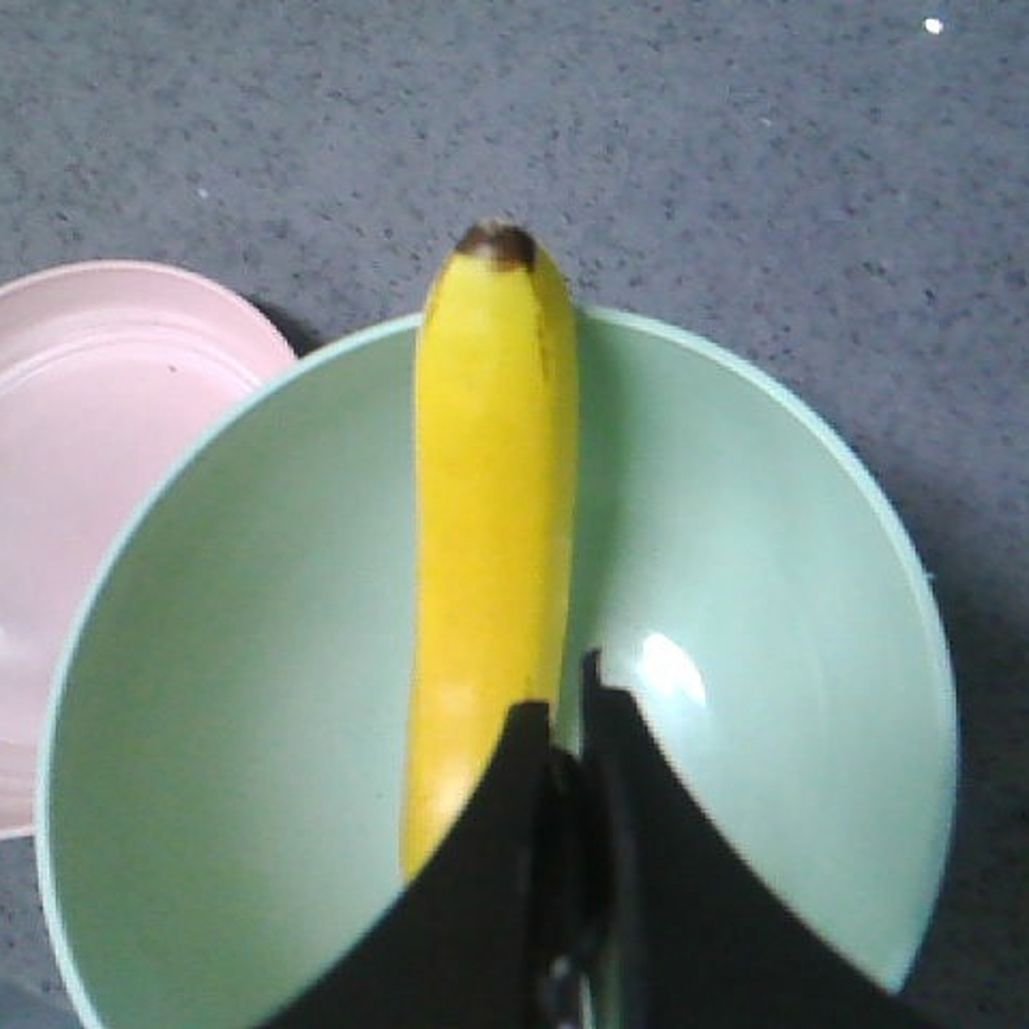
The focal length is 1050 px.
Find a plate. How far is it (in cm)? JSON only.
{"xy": [50, 401], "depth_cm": 38.8}
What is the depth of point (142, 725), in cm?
26.4
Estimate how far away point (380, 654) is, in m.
0.312
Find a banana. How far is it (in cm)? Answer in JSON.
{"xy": [498, 395], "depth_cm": 22.6}
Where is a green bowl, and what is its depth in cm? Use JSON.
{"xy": [226, 749], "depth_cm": 28.3}
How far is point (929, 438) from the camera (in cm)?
32.3
